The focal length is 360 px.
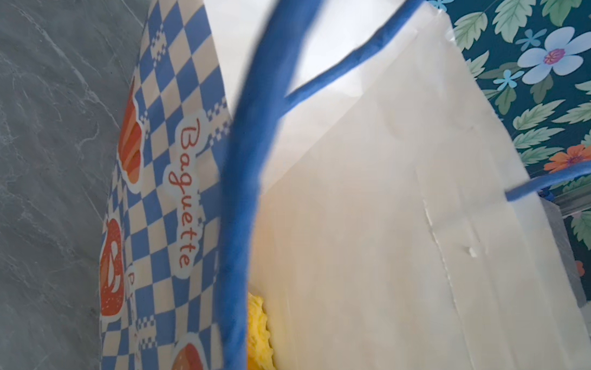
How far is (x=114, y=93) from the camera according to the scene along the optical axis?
411 millimetres

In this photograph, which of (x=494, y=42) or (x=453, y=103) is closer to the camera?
(x=453, y=103)

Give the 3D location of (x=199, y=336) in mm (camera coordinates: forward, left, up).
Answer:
(95, 27, -39)

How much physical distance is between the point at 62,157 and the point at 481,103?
357 mm

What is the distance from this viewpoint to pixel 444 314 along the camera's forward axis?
0.211m

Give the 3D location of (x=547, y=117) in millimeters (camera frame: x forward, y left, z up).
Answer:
(734, -412, 99)

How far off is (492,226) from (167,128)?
6.16 inches

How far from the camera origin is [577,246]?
87.9cm

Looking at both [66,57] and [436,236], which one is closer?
[436,236]

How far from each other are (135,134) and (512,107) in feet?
2.322

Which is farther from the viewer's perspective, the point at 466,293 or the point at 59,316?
the point at 59,316

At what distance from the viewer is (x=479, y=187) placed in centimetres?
19.8

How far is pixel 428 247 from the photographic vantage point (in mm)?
218

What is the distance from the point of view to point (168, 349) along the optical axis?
0.113 metres

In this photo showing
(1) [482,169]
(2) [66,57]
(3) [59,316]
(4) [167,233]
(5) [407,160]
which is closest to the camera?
(4) [167,233]

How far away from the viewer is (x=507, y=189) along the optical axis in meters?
0.192

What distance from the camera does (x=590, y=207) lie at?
0.884m

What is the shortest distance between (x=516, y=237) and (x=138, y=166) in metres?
0.173

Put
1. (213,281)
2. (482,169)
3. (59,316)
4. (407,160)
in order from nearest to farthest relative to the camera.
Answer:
(213,281)
(482,169)
(407,160)
(59,316)

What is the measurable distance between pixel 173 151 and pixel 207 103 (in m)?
0.024

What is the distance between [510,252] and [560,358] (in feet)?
0.145

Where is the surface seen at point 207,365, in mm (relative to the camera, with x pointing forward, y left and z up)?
(88, 23, -44)

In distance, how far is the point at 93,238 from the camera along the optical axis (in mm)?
325
